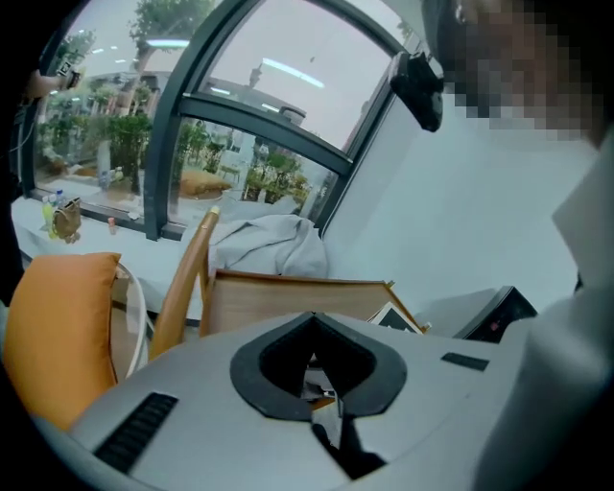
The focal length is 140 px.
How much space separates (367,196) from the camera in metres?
0.630

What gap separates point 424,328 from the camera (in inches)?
15.28

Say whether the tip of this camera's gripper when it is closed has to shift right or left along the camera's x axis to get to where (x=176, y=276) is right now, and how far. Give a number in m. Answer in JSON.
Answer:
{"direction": "left", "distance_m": 0.153}

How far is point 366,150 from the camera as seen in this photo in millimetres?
634

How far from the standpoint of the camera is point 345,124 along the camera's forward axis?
1.969 ft

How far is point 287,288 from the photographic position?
35.8 cm

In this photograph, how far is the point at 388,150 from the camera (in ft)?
1.796

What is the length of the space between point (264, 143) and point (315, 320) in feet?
2.519

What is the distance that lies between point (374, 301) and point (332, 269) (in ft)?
1.013

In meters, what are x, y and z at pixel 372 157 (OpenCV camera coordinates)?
(0.308, -0.418, 0.619)

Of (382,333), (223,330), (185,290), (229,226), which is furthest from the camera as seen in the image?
(229,226)

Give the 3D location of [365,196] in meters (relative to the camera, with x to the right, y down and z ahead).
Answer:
(0.260, -0.221, 0.642)

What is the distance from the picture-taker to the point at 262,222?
2.287ft

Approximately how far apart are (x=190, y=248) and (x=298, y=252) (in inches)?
17.29

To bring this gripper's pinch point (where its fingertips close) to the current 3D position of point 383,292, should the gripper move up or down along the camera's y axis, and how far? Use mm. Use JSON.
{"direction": "down", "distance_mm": 151}

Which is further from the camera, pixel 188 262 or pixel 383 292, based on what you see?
pixel 383 292

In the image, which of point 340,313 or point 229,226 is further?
point 229,226

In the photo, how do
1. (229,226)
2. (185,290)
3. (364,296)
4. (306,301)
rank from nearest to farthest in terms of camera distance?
1. (185,290)
2. (306,301)
3. (364,296)
4. (229,226)

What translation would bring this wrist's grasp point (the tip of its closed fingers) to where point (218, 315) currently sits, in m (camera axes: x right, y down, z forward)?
(-0.177, 0.081, 0.116)

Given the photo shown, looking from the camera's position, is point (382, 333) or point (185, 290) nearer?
point (382, 333)

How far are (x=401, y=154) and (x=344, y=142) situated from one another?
0.302 metres

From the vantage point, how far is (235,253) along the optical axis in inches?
21.80

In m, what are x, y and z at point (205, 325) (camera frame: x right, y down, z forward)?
(-0.177, 0.141, 0.195)

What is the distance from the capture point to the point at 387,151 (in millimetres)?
552

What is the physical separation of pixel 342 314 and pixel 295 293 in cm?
14.1

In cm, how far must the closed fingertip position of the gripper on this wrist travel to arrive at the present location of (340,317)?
2.0

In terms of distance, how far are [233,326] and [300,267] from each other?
372 millimetres
